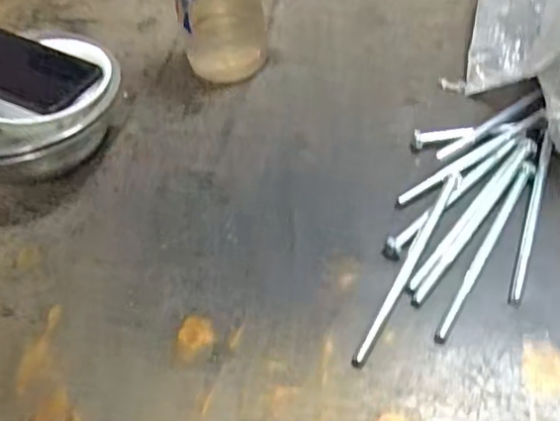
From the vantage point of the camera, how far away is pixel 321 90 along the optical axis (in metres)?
0.649

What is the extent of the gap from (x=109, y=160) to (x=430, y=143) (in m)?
0.319

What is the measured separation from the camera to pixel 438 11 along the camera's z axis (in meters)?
0.716

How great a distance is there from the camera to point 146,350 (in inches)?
18.76

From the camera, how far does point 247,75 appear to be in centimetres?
67.0

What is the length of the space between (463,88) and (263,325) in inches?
12.99

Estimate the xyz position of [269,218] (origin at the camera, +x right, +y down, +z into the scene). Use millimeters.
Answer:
(-9, 7, 540)

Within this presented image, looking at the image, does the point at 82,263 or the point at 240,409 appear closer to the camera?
the point at 240,409

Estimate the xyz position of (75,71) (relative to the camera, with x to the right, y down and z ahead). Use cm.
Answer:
(-19.2, -13.0, 57.2)

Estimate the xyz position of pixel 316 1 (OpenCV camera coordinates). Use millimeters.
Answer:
(45, -262, 752)

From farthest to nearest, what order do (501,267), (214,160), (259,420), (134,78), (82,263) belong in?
(134,78) > (214,160) > (82,263) > (501,267) > (259,420)

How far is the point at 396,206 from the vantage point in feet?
1.750

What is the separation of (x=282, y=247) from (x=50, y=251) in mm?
210

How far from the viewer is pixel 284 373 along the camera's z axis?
0.453 m

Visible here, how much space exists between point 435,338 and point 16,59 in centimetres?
44.9

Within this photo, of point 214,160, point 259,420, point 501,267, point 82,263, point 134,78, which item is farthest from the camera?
point 134,78

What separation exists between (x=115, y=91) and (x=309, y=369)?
319mm

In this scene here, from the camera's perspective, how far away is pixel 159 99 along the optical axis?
2.196 ft

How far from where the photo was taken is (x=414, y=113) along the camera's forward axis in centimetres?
61.0

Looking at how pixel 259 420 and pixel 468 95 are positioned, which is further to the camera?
pixel 468 95

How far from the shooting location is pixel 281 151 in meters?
0.597

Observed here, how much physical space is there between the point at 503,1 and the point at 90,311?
495 millimetres

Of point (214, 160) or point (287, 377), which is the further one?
point (214, 160)
